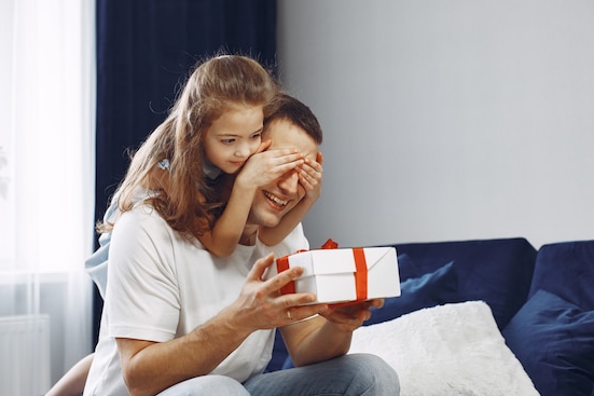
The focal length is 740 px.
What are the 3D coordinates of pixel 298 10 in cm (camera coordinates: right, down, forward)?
(1, -96, 380)

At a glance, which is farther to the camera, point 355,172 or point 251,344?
point 355,172

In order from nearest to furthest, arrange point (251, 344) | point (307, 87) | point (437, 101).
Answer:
point (251, 344) → point (437, 101) → point (307, 87)

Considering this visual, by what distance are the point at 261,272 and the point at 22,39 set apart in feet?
7.60

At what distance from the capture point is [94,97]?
11.0 feet

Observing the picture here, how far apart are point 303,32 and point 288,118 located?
230 centimetres

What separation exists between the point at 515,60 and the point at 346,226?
1125 millimetres

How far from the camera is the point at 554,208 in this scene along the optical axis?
243 centimetres

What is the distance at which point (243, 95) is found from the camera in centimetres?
143

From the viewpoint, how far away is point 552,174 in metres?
2.43

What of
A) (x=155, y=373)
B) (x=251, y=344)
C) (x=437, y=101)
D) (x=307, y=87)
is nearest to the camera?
(x=155, y=373)

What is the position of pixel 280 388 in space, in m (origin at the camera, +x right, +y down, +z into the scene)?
(-0.03, 0.36, 1.41)

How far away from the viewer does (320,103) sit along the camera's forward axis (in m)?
3.56

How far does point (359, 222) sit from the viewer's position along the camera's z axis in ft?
10.7

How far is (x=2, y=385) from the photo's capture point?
119 inches

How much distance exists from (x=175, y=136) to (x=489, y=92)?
1534 mm

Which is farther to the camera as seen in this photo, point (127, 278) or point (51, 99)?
point (51, 99)

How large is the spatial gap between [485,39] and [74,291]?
6.55 ft

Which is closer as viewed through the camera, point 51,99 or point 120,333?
point 120,333

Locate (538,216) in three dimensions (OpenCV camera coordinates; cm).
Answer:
(81, 6, 248)

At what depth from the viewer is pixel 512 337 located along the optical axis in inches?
79.0

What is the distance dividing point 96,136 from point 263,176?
2.07 m

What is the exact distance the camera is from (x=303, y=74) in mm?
3713
